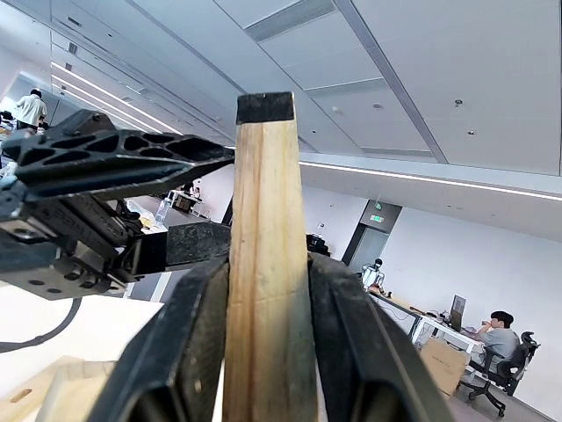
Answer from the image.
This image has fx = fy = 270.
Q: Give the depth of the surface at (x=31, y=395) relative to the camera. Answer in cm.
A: 38.2 cm
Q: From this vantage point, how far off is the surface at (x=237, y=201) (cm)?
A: 9.7 cm
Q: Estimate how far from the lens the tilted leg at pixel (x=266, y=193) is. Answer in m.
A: 0.097 m
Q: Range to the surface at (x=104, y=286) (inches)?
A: 6.1 in
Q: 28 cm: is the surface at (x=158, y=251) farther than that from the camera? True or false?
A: false
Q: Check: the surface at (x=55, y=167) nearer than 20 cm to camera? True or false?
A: true
